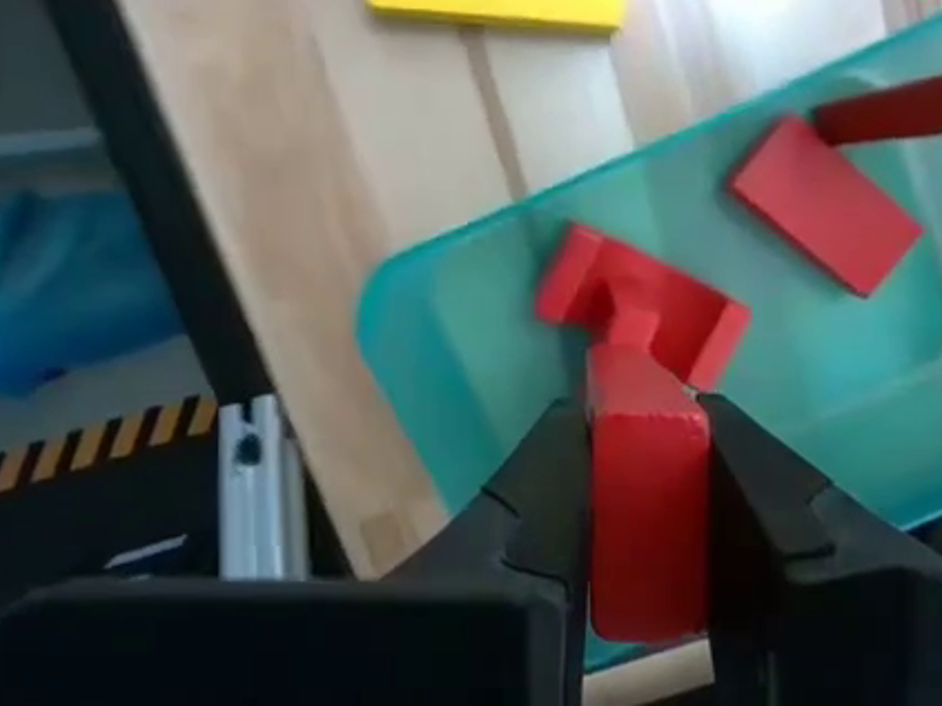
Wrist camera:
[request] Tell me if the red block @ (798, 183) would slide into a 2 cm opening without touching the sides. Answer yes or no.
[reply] no
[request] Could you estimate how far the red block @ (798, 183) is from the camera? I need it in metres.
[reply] 0.229 m, roughly.
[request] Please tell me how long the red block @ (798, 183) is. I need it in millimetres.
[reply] About 60 mm, I think.
